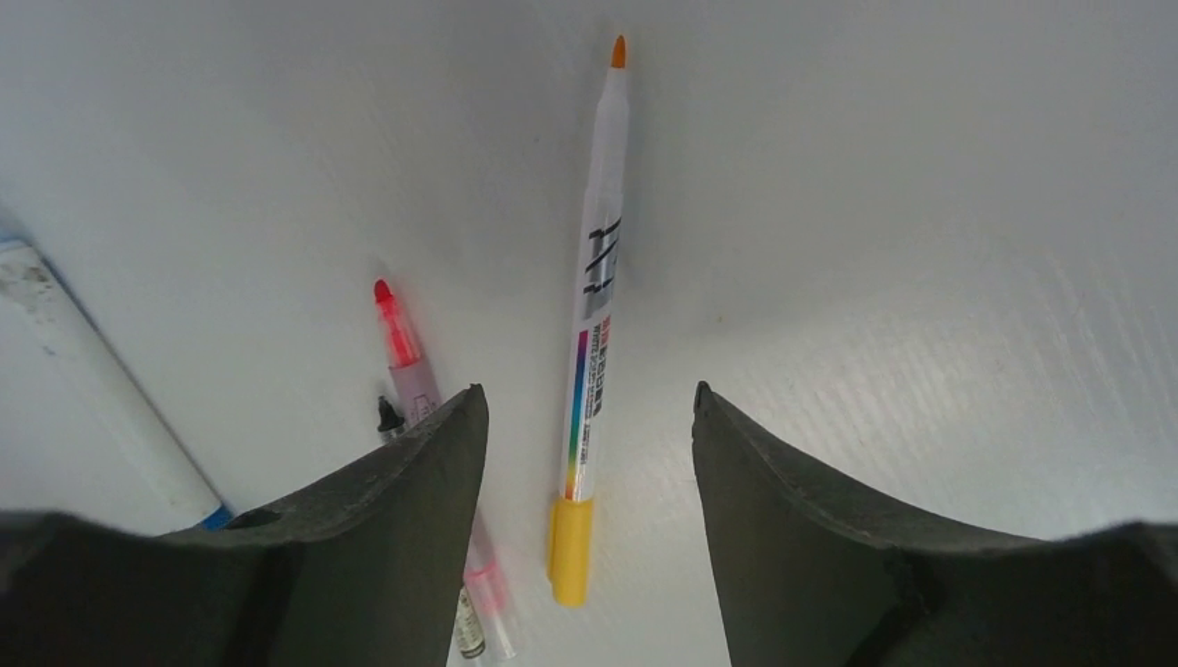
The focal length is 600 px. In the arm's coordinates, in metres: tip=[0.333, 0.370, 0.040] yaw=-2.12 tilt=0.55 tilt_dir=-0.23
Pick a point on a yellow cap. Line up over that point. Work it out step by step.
Yellow cap: pixel (570, 534)
Where the gripper would land: (603, 362)
Offset right in the picture ≈ -0.010 m
Offset up in the picture ≈ -0.061 m
Picture right, in the arm's axes = (cos(yaw), sin(yaw)) = (cos(-2.12), sin(-2.12)) = (-0.522, -0.853)
Picture up, in the arm's axes = (-sin(yaw), cos(yaw)) = (0.853, -0.522)
Move = offset right * picture right + offset up * picture up = -0.010 * (-0.522, -0.853) + (-0.061) * (0.853, -0.522) = (-0.047, 0.040) m
New position = tip + move = (0.333, 0.370) + (-0.047, 0.040) = (0.286, 0.410) m
Length of the move = sqrt((-0.047)^2 + 0.040^2) = 0.062 m
Lined up to begin with (within 0.02 m)? 0.062 >= 0.02, so no
